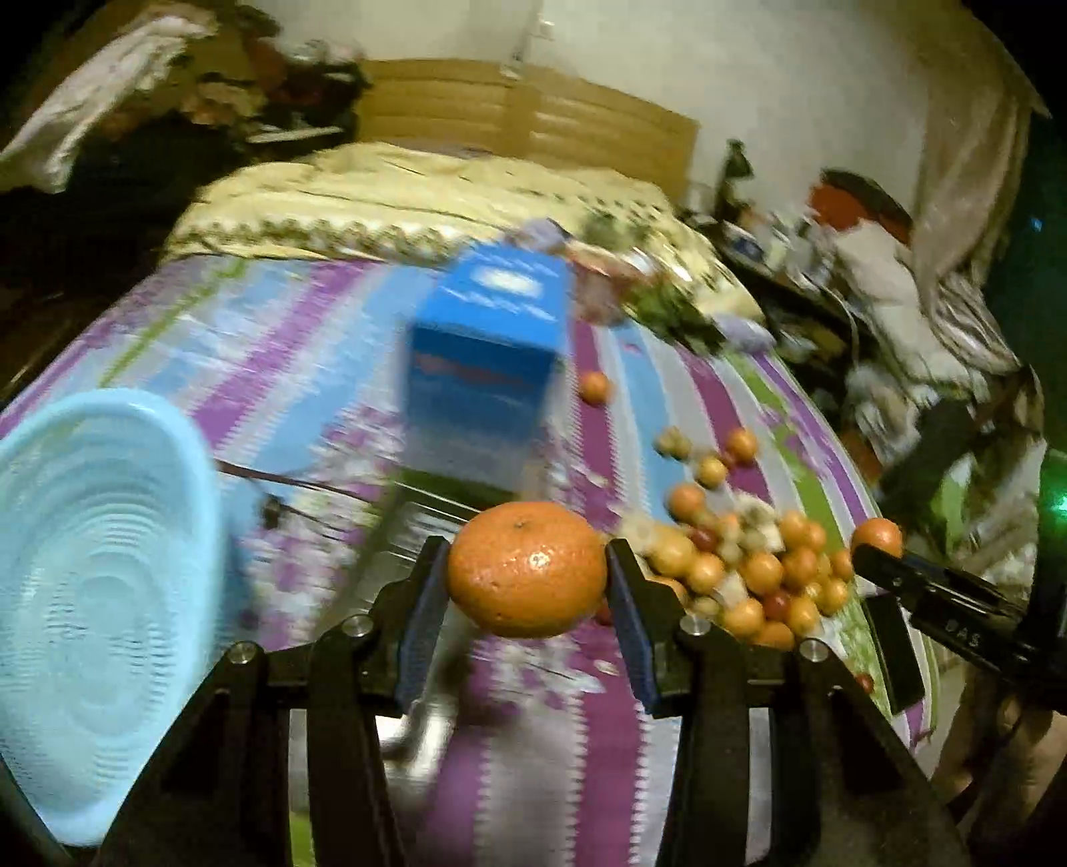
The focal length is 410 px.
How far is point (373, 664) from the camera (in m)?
0.068
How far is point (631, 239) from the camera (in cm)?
81.2
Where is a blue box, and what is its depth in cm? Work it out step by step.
Pixel: (487, 338)
Edge pixels: (409, 346), (552, 379)
Apparent size = sqrt((552 - 409)**2 + (379 - 346)**2) = 147 px
True size ~ 7.3 cm
Distance from the camera = focal length * true size / apparent size = 410 * 7.3 / 147 = 20.4 cm
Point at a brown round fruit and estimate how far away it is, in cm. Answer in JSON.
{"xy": [527, 567], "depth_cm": 10.0}
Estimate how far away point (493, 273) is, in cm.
25.6
